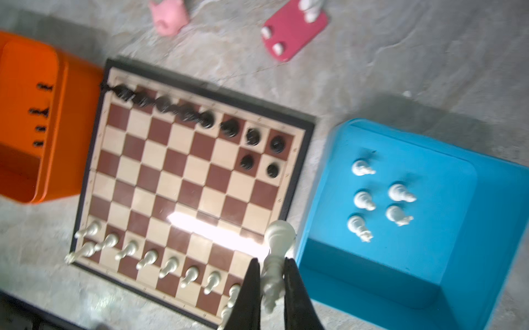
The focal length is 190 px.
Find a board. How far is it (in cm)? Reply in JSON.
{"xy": [171, 194], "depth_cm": 24.8}
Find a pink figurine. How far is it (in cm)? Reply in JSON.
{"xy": [169, 13], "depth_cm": 22.4}
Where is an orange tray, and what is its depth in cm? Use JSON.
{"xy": [56, 121], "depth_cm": 21.8}
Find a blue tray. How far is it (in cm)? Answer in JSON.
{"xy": [423, 278], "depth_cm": 23.1}
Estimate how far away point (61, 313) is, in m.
0.30
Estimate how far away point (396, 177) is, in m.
0.23
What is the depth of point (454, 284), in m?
0.21
